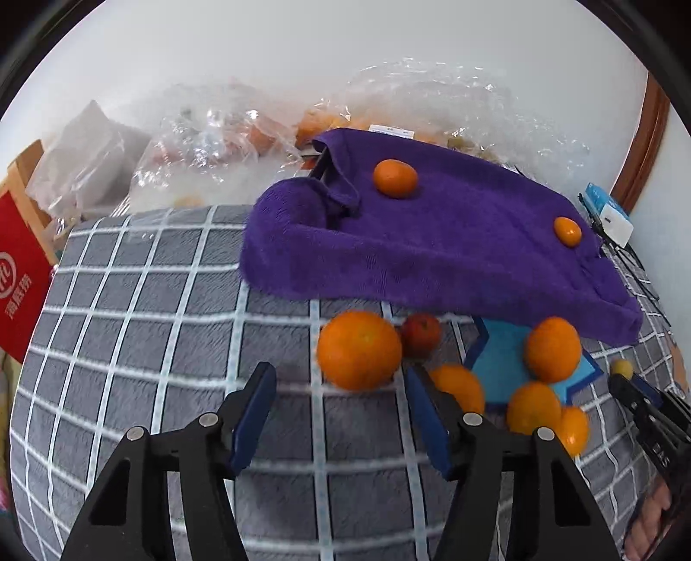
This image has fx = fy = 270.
Q: Distance of the small red fruit at pixel (x=421, y=335) from camera < 80 millimeters? True or false?
A: False.
Q: Which of the spot at pixel (x=193, y=487) or the large orange at pixel (x=359, y=350) is the shorter distance from the camera?
A: The spot at pixel (x=193, y=487) sits closer.
Q: Which sits in front relative to the camera, the spot at pixel (x=311, y=313) or the spot at pixel (x=258, y=185)?
A: The spot at pixel (x=311, y=313), by the look of it.
Q: Can you tell how far the spot at pixel (x=383, y=183) is from the camera (millimeters)? Roughly is fine.
A: Around 213 millimeters.
Q: From the camera's point of view, which is nearer: the spot at pixel (x=511, y=393) or the spot at pixel (x=254, y=438)?
A: That would be the spot at pixel (x=254, y=438).
